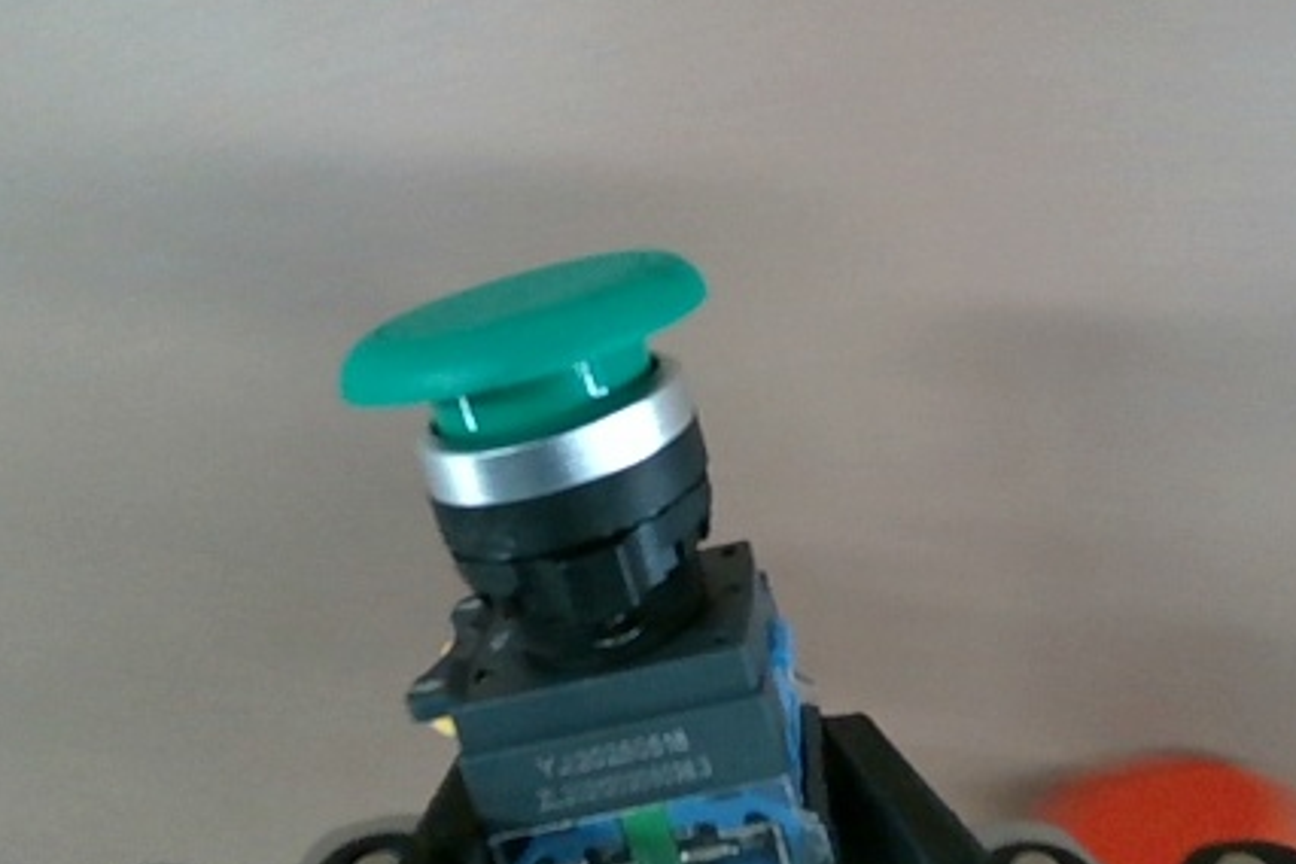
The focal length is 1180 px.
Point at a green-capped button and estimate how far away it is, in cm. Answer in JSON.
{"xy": [515, 360], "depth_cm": 11.0}
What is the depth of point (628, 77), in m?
0.223
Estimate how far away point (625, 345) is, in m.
0.115
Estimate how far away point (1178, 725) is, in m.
0.225
